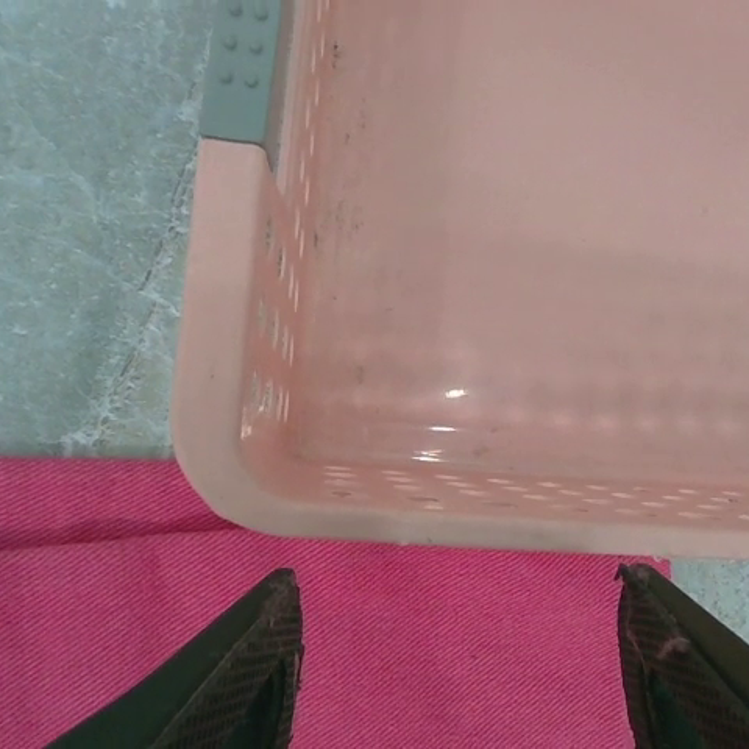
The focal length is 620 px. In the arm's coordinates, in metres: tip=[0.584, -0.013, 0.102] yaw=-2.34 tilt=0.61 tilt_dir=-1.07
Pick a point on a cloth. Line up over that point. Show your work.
Cloth: at (88, 568)
Going straight down, the gripper lands at: (397, 532)
Offset right in the picture ≈ -0.084 m
Offset up in the picture ≈ -0.008 m
Picture right, in the arm's axes = (cos(yaw), sin(yaw)) = (cos(-2.34), sin(-2.34)) = (-0.696, -0.718)
Picture up, in the arm's axes = (-sin(yaw), cos(yaw)) = (0.718, -0.696)
Move = offset right * picture right + offset up * picture up = -0.084 * (-0.696, -0.718) + (-0.008) * (0.718, -0.696) = (0.053, 0.066) m
Target = tip + move = (0.584, -0.013) + (0.053, 0.066) = (0.637, 0.053) m
Distance to move = sqrt(0.053^2 + 0.066^2) = 0.085 m
Already lined up (within 0.02 m)? 0.085 >= 0.02, so no
